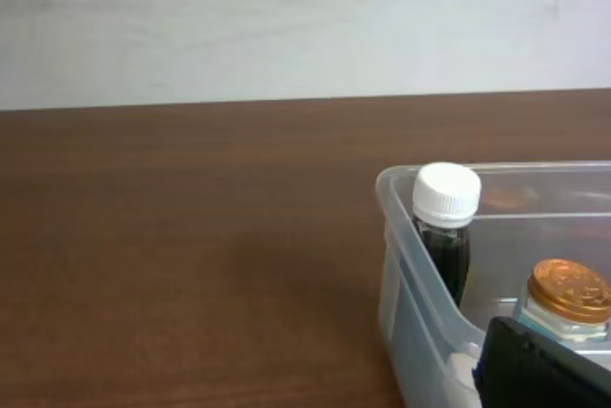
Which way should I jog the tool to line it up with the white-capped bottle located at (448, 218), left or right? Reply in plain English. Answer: It's right for the white-capped bottle located at (448, 218).
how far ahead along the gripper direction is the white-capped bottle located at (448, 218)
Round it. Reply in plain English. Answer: Around 6 inches to go.
